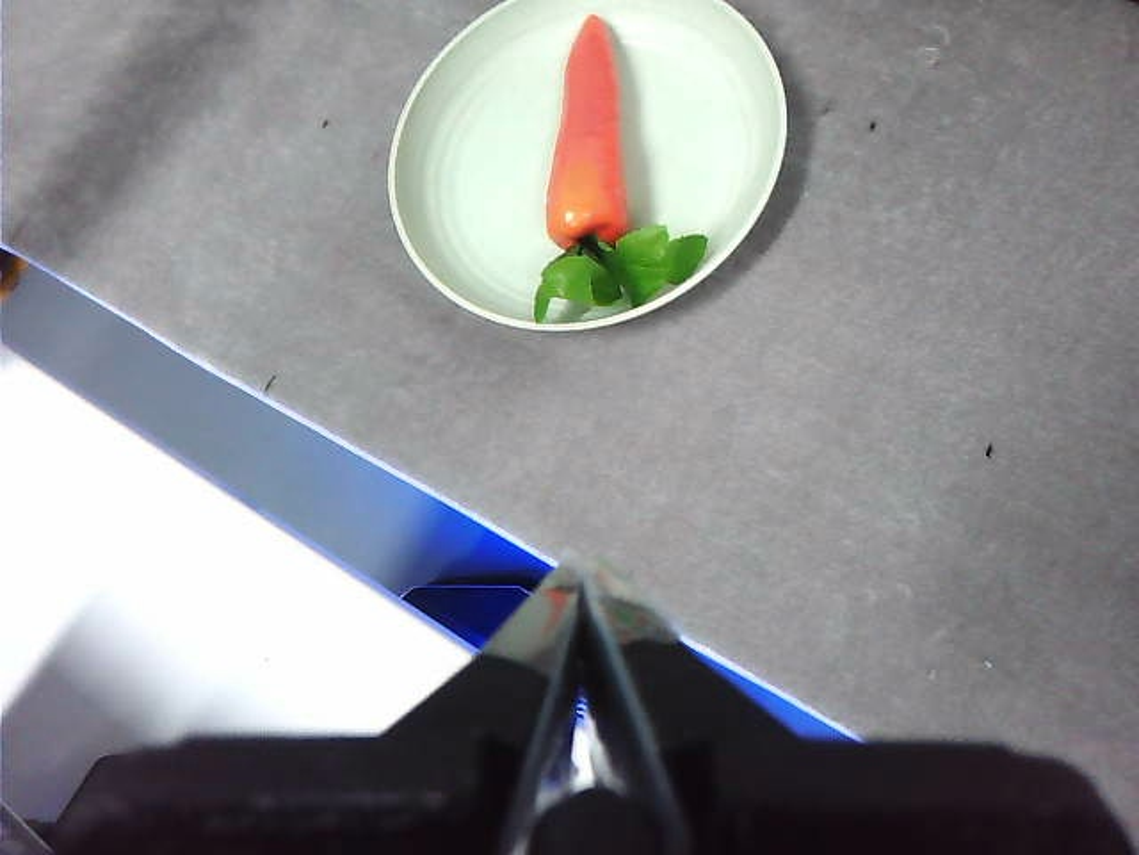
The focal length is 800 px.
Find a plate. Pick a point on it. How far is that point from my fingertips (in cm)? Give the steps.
Where the fingertips would meet: at (583, 579), depth ~ 13.4 cm
Plate: at (702, 88), depth ~ 40.3 cm
Ahead = object depth - fingertip depth = 40.3 - 13.4 = 26.9 cm
Right of the fingertips ~ 5.9 cm
Down from the fingertips ~ -19.5 cm
Total distance = sqrt(ahead**2 + right**2 + down**2) = sqrt(26.9**2 + 5.9**2 + (-19.5)**2) = 33.7 cm
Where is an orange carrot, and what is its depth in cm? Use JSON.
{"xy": [588, 203], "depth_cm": 36.0}
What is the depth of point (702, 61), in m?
0.40
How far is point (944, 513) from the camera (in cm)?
32.9
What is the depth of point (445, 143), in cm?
43.6
